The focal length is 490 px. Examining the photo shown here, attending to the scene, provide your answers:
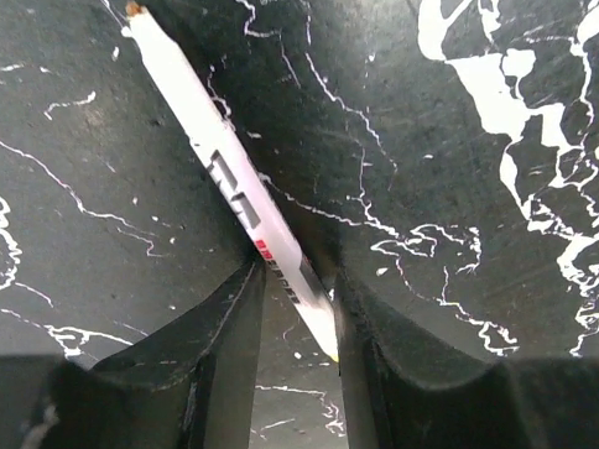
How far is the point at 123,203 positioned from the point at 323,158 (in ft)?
0.175

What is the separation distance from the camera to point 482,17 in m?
0.104

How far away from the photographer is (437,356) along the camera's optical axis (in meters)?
0.075

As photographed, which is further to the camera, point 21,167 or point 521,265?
point 521,265

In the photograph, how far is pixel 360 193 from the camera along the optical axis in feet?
0.438

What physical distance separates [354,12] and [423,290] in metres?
0.098

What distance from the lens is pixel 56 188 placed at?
0.397ft

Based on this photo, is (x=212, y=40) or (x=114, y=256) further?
(x=114, y=256)

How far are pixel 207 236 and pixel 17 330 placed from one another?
0.073 meters

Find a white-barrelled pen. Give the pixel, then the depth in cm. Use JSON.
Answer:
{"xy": [218, 157], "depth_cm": 11.5}

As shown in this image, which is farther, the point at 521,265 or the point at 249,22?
the point at 521,265

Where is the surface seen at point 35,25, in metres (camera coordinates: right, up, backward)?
(-0.053, 0.040, -0.095)

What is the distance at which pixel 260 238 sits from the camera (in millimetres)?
132

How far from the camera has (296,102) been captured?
11.3 cm

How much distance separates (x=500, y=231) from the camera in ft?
0.494

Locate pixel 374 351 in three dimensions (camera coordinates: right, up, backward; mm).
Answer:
(12, -20, -78)

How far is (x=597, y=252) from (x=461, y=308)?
49 millimetres

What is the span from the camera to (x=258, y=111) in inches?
4.46
